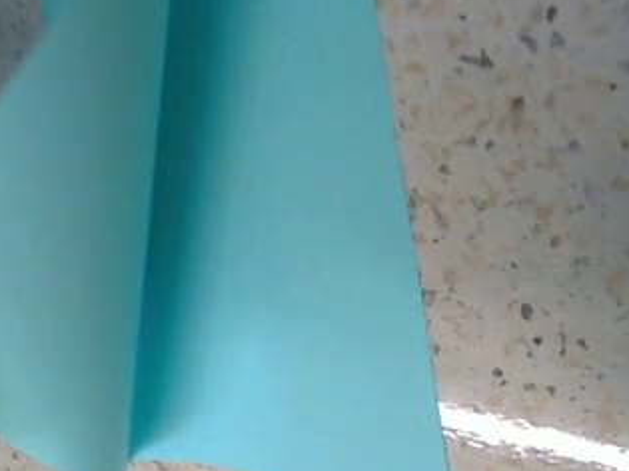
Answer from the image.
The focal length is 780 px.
The additional distance from the camera to the surface at (x=128, y=140), beyond the surface at (x=590, y=76), is 3 centimeters.
The distance between the lens and the surface at (x=362, y=226) is 14 centimeters.
Checking the surface at (x=122, y=432) against the surface at (x=198, y=40), the one with less depth is the surface at (x=198, y=40).
Between the surface at (x=440, y=396) and the surface at (x=322, y=450), the one closer to the camera is the surface at (x=440, y=396).
In the real scene, the surface at (x=322, y=450) and the surface at (x=128, y=140) are separated by 7 centimeters, point to point.
The real-world distance between the surface at (x=362, y=226) and the surface at (x=590, y=76) is approximately 5 centimeters.
